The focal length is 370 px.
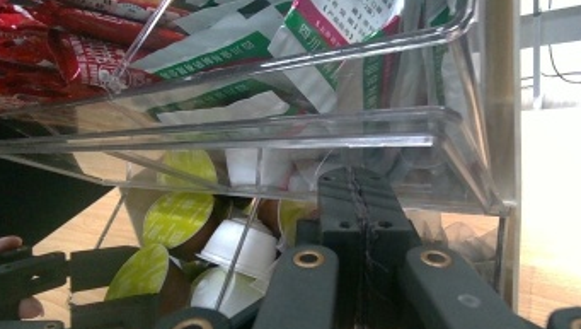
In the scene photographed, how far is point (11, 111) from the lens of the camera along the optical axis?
204 millimetres

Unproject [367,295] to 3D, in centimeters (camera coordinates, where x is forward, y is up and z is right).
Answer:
(8.2, -3.0, 1.7)

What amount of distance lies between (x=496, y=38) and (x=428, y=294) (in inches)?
3.48

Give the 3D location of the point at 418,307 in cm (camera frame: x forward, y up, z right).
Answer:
(6.5, -2.6, 2.3)

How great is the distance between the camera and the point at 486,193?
0.12 meters

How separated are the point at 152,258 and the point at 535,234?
10.69 inches

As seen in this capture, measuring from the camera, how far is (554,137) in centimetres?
35.5

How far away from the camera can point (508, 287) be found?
0.13 meters

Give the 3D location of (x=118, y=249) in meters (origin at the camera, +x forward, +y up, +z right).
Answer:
(0.242, -0.055, -0.109)

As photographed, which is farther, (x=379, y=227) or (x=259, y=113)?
(x=259, y=113)

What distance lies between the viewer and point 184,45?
0.14m

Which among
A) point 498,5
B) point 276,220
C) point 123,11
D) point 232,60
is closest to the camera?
point 498,5

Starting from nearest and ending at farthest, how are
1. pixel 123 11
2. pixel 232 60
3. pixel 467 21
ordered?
pixel 467 21 → pixel 232 60 → pixel 123 11

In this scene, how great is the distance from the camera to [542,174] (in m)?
0.32

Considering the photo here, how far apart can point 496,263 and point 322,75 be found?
93 mm

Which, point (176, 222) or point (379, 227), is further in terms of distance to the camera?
point (176, 222)

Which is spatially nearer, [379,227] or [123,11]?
[379,227]

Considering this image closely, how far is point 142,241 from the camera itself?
288mm

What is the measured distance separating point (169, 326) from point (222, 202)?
197 mm

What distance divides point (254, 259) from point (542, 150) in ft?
1.00

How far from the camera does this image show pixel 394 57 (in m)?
0.11

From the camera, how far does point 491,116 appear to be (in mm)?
120

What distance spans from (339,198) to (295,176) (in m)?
0.07
